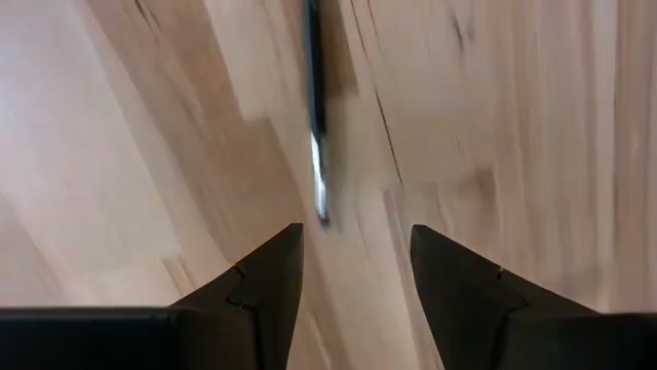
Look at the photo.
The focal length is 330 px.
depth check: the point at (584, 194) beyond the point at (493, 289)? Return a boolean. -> true
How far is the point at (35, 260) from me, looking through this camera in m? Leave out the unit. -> 0.146
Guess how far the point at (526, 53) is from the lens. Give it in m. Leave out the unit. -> 0.113
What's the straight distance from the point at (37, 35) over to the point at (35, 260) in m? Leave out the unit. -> 0.095
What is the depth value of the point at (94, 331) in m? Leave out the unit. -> 0.035
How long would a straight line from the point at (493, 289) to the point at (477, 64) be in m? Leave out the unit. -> 0.082
